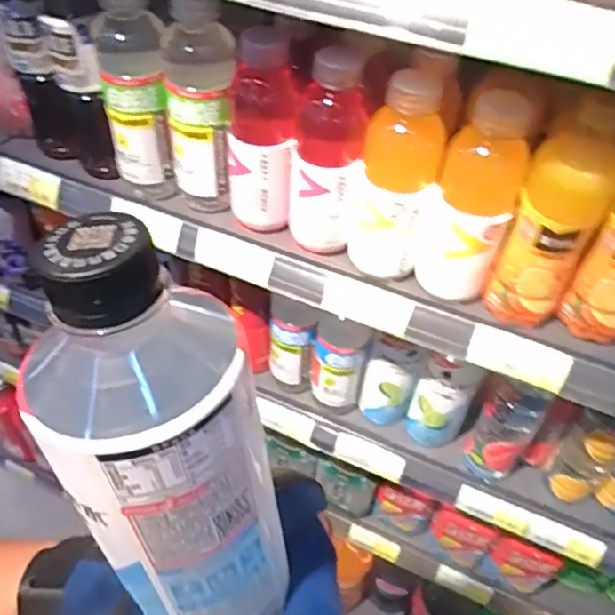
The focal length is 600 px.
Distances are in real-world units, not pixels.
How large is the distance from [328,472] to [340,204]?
498 millimetres

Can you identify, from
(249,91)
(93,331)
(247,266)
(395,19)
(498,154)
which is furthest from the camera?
(247,266)

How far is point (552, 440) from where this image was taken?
71.3 cm

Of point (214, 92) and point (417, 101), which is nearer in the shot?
point (417, 101)

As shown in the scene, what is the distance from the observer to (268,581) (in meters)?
0.239

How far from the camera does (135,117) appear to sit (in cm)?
56.8

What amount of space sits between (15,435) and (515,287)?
4.073 ft

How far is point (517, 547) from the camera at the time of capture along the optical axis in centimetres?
82.3

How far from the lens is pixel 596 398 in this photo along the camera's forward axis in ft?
1.715

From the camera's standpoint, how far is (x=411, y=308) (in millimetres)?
562

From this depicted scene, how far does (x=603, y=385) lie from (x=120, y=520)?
0.463 meters

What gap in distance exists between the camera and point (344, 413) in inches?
31.13

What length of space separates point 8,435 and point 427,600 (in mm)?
983

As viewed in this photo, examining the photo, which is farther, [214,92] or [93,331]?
[214,92]

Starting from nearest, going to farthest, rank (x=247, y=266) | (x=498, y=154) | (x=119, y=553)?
(x=119, y=553), (x=498, y=154), (x=247, y=266)

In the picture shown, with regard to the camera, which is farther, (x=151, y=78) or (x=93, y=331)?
(x=151, y=78)

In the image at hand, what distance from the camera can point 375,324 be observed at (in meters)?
0.578

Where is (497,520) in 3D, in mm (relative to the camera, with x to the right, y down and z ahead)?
(233, 261, 735)

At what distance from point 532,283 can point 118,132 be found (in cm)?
40.8

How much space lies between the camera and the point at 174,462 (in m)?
0.164

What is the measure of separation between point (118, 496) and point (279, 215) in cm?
45.2

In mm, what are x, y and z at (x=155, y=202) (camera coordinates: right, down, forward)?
(-163, -114, 646)

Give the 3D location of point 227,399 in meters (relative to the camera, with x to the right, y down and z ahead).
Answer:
(-0.022, 0.026, 0.168)
